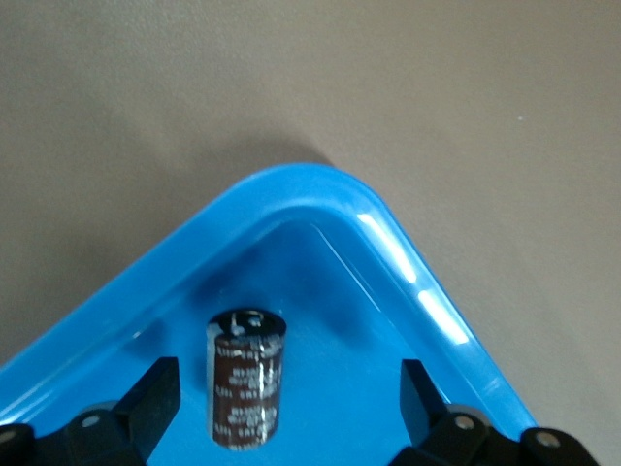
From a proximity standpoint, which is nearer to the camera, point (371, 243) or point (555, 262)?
point (371, 243)

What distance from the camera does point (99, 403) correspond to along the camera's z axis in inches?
6.17

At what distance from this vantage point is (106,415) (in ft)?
0.352

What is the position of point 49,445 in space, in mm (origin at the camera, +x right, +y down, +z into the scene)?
(-72, 56, 101)

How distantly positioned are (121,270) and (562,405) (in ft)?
0.729

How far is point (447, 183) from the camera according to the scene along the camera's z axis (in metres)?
0.156

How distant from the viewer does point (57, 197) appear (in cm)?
13.8

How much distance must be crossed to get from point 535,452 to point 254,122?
0.132 m

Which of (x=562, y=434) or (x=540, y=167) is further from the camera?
(x=540, y=167)

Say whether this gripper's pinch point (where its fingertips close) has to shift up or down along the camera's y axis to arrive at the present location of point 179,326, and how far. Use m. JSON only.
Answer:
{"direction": "up", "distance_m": 0.025}

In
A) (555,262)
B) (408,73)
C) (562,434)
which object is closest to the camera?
(562,434)

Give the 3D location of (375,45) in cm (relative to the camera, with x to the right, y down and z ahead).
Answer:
(2.3, -7.2, 13.9)

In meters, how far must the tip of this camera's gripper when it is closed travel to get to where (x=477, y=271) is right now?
0.096

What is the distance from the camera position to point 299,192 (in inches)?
4.63

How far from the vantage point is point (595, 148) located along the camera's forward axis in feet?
0.527

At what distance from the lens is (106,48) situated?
0.129 metres

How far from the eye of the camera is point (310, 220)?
5.79 inches

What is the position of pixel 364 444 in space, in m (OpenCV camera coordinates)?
(0.025, 0.100, 0.181)

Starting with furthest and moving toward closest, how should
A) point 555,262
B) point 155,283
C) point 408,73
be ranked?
1. point 555,262
2. point 408,73
3. point 155,283

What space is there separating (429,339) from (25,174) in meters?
0.164

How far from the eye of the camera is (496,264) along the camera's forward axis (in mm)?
168

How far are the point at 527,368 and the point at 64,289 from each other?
0.212 m

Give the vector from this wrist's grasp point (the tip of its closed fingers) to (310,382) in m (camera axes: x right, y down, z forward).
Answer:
(0.009, 0.003, 0.005)

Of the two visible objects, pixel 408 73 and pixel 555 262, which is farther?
pixel 555 262

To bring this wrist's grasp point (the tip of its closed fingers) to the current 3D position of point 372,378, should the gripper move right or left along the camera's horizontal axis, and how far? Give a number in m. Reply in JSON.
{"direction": "right", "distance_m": 0.037}

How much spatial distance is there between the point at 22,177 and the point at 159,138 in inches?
2.01

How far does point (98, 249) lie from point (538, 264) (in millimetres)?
188
